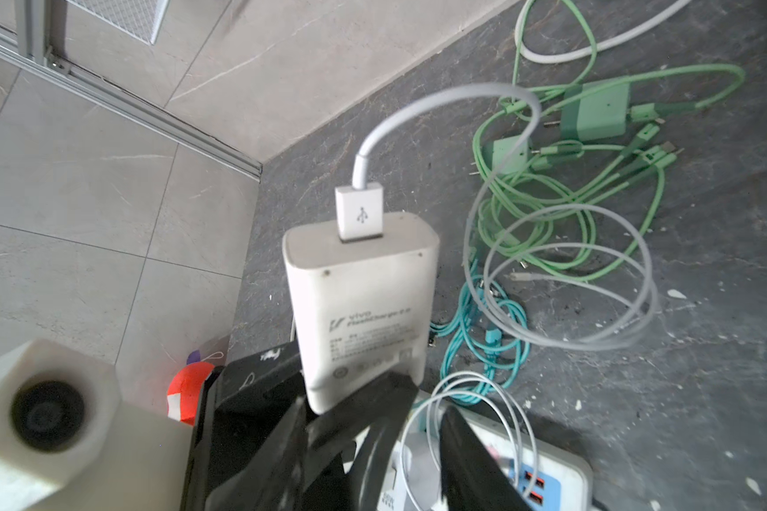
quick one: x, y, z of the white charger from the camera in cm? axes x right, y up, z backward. (-0.3, -1.8, -8.6)
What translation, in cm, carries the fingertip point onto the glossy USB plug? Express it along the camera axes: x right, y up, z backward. (-0.3, 6.0, 0.9)
